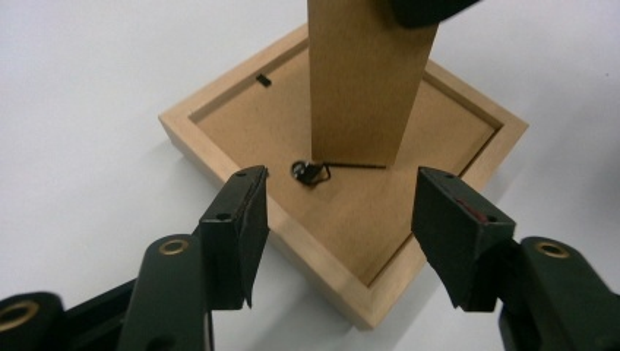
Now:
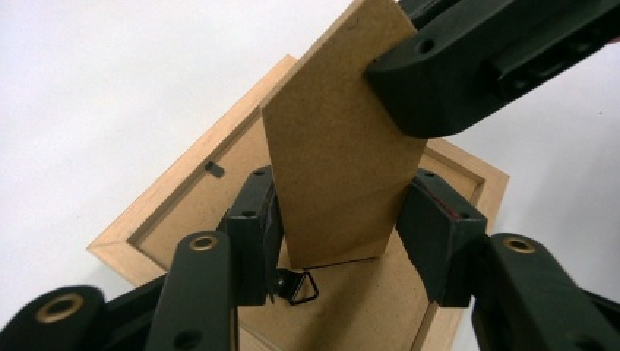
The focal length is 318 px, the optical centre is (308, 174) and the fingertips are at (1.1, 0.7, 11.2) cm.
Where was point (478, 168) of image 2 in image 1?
[498, 114]
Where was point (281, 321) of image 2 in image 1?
[296, 197]
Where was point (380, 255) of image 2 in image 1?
[390, 165]
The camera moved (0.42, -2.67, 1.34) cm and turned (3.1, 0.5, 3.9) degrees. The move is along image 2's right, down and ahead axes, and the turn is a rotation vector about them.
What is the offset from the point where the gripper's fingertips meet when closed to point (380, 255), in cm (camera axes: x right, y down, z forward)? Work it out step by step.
In image 1: (390, 165)
Lens distortion: small
Without the rotation = (390, 165) rotated by (-3.1, -0.5, -3.9) degrees = (387, 177)
Parallax in y = 177 - 255 = -78 px
Pixels from centre = 177 - 174 = 3 px
Depth = (focal length × move down - pixels from centre × move ahead) / parallax = (318 × (-2.67) - 3 × 1.34) / (-78) = (-849.06 - 4.02) / (-78) = -853.08 / (-78) = 10.9 cm
Right of the camera = (x - centre x) × depth / focal length = (380 - 308) × 10.9 / 318 = 2.5 cm
Down from the camera = (y - centre y) × depth / focal length = (255 - 174) × 10.9 / 318 = 2.8 cm
From the fingertips = (right, down, depth) - fingertips = (2.5, 2.8, 10.9) - (1.1, 0.7, 11.2) = (1.4, 2.1, -0.3) cm
Would closing now pinch that exact spot? no
